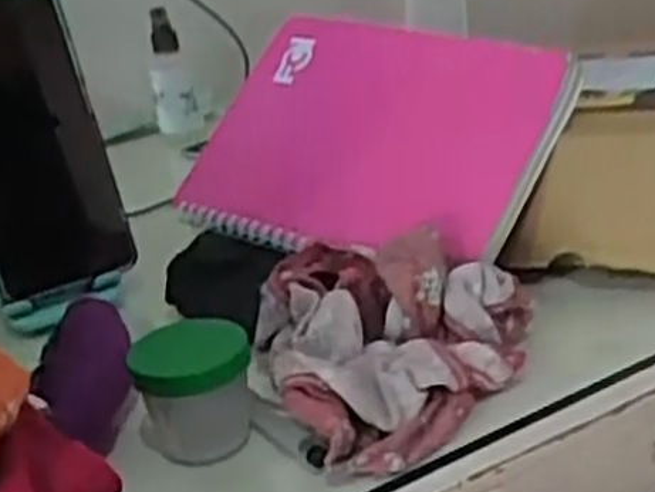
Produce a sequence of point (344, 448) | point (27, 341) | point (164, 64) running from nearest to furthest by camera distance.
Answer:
1. point (344, 448)
2. point (27, 341)
3. point (164, 64)

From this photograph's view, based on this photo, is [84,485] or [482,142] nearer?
[84,485]

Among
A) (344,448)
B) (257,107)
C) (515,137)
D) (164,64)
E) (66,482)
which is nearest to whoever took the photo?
(66,482)

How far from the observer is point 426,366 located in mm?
446

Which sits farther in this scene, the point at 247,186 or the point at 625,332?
the point at 247,186

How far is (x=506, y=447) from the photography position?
1.417 ft

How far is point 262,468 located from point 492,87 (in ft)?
0.961

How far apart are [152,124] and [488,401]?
58.5 centimetres

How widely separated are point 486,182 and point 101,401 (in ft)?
1.177

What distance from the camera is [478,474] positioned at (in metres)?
0.421

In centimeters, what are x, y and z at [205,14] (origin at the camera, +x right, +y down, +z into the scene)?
(-10.3, -19.5, 90.3)

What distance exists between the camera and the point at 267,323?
0.511m

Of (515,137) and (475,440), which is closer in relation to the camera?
(475,440)

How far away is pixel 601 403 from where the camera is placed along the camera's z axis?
453 mm

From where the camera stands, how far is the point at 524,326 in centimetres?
50.1

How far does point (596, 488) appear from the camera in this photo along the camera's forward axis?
45.5cm

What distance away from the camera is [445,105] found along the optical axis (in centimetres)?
62.6

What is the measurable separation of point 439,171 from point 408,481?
0.348 meters

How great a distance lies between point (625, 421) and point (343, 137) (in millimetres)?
300

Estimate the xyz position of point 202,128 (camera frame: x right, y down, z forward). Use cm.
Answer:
(-11.6, -10.9, 99.1)

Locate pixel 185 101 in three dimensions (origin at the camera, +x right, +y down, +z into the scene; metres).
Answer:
(-0.126, -0.128, 0.945)

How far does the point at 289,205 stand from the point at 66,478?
435mm

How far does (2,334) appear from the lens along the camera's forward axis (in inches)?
23.44
